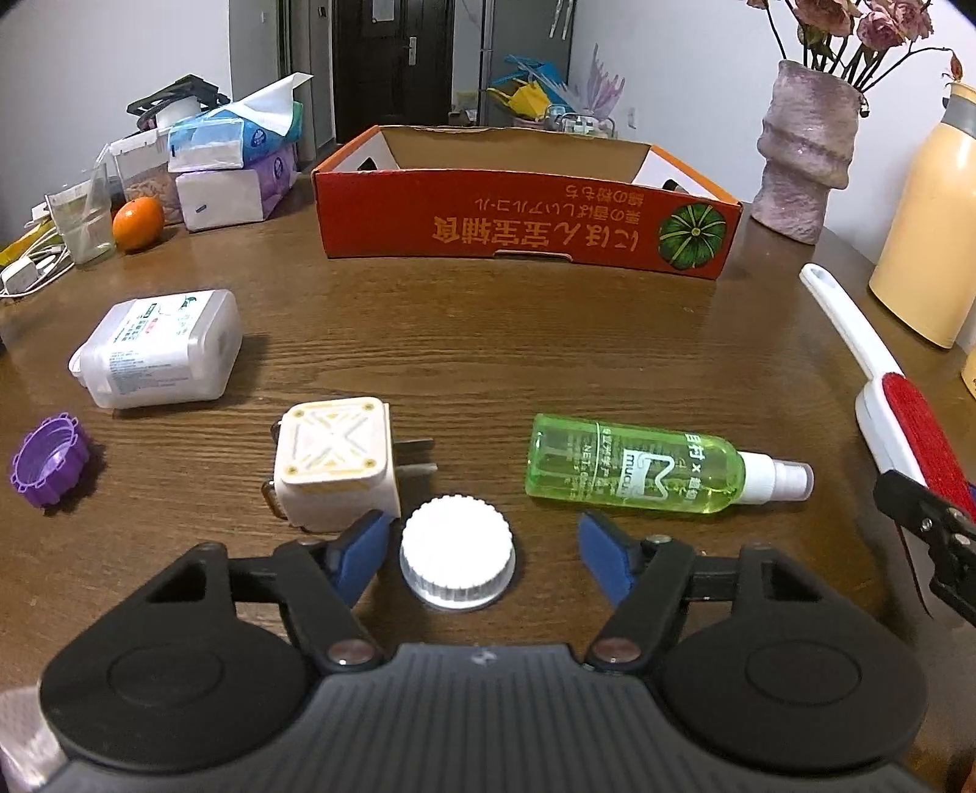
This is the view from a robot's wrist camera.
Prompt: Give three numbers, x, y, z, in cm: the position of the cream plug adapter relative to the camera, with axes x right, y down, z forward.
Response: (-5.1, 1.9, 14.5)

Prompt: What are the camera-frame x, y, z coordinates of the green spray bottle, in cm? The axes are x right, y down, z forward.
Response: (5.4, 2.2, 15.9)

